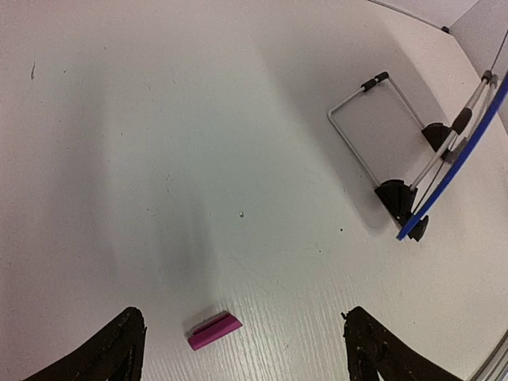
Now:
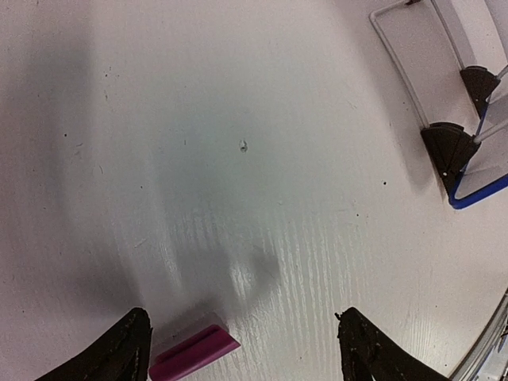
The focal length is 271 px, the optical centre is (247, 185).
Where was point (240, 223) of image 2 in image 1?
[242, 256]
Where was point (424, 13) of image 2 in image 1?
[382, 94]
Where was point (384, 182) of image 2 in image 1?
[341, 229]
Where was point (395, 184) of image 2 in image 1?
[351, 229]
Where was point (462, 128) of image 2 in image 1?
[402, 181]
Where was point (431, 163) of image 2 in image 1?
[387, 212]
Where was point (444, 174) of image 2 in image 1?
[398, 217]
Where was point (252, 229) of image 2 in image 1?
[248, 259]
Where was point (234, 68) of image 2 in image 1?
[235, 171]
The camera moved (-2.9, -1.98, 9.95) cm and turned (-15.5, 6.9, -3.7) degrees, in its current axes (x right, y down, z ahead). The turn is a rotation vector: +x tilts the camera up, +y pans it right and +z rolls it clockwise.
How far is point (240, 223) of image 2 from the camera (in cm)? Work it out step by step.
Match in image 1: (242, 256)
Lens distortion: small
With the camera's turn undone = (242, 256) rotated by (15.5, -6.9, 3.7) degrees = (207, 180)
Disparity in y = 180 - 223 = -43 px
Pixels from centre = 180 - 185 = -5 px
Depth = (focal length * move down - pixels from centre * move ahead) / disparity = (271 * (-1.98) - (-5) * 9.95) / (-43) = (-536.58 - (-49.75)) / (-43) = -486.83 / (-43) = 11.3 cm
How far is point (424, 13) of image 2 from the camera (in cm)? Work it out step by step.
Match in image 1: (382, 94)
Lens distortion: too large to triangulate
Depth: about 20.7 cm
